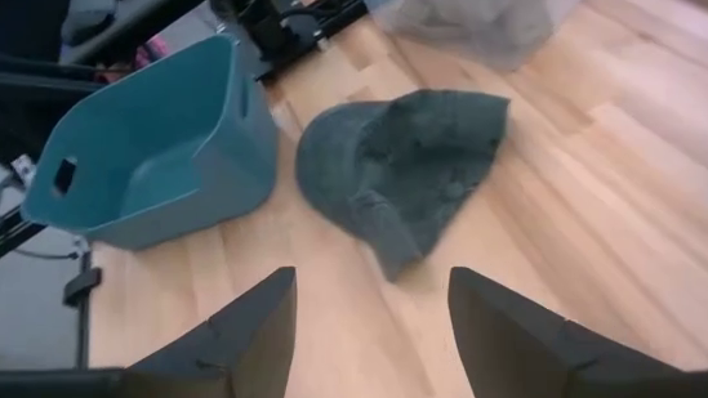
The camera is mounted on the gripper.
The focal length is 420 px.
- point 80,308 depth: 50.2 centimetres
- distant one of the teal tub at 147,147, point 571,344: The teal tub at 147,147
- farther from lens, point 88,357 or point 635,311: Point 88,357
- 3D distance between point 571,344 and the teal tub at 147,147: 61.4 centimetres
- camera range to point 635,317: 28.3 centimetres
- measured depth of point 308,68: 58.1 centimetres
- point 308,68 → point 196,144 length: 18.6 centimetres
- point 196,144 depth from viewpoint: 56.4 centimetres
